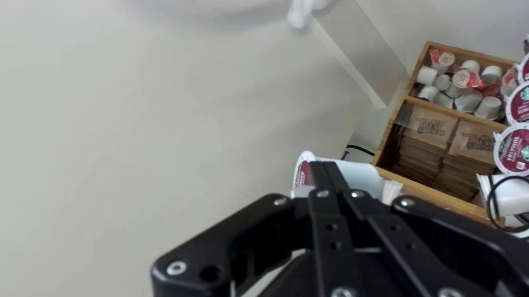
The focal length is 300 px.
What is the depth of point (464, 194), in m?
0.51
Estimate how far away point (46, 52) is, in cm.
31.7
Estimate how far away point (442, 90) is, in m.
0.55
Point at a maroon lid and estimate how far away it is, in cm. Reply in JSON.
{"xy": [514, 149], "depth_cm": 29.5}
